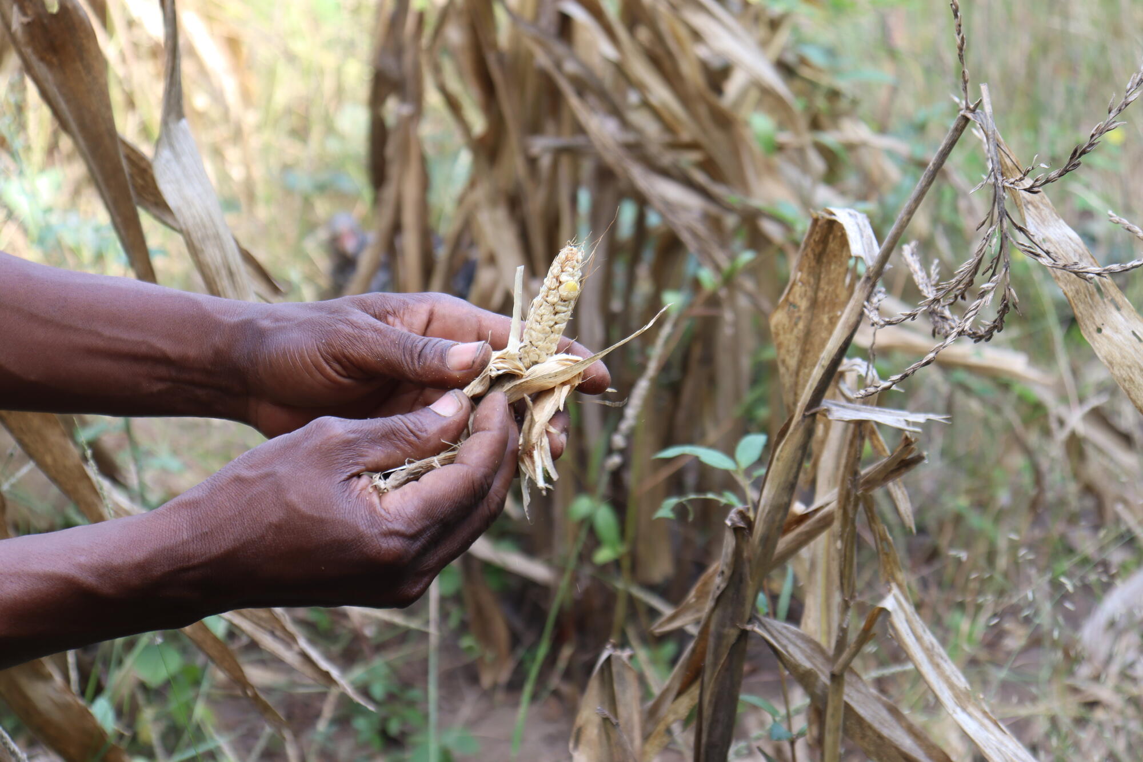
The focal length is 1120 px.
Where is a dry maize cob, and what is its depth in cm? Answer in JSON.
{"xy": [552, 307], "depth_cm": 57.2}
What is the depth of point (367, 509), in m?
0.481
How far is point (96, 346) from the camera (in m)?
0.588
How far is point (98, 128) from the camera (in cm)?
61.6
